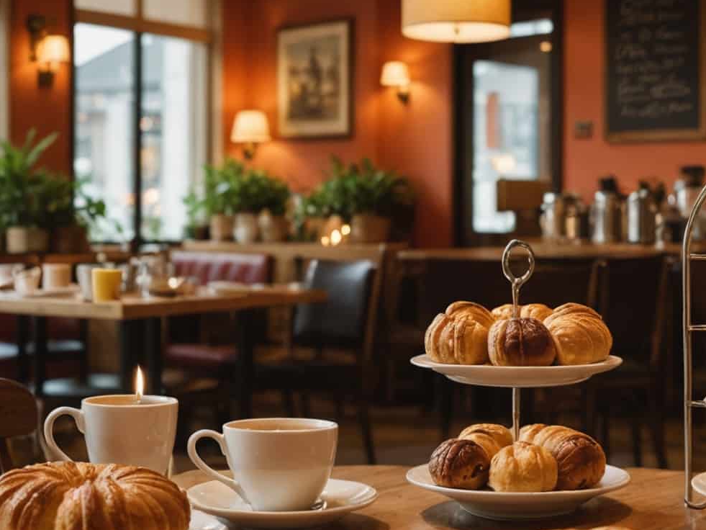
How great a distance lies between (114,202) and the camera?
8.52m

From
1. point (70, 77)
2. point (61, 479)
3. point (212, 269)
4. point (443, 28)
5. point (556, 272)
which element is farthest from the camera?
point (70, 77)

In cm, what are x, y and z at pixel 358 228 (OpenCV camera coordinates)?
(4, -24, 777)

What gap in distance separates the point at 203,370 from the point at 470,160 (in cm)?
329

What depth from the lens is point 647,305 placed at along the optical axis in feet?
14.2

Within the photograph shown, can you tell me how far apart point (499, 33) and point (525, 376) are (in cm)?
389

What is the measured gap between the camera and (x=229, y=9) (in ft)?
29.8

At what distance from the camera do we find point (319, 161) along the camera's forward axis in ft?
28.3

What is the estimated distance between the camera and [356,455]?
5.38m

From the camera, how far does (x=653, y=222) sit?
598 centimetres

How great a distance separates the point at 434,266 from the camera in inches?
192

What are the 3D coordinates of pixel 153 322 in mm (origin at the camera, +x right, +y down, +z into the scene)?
(-747, 217, 4441)

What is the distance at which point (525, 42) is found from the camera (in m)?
7.99

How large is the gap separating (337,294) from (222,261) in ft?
6.57

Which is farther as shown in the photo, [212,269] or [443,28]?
[212,269]

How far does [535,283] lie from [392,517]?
9.46 feet

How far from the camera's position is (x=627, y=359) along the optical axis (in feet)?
14.6

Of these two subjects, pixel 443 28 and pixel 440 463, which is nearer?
pixel 440 463

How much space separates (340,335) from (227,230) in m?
3.26

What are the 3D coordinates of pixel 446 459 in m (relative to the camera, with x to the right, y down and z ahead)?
(0.10, 0.21, 1.27)

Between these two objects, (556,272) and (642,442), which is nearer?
(556,272)

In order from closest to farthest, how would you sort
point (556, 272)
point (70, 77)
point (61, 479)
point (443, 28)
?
point (61, 479) → point (556, 272) → point (443, 28) → point (70, 77)

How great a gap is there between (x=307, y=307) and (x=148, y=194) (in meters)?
3.92
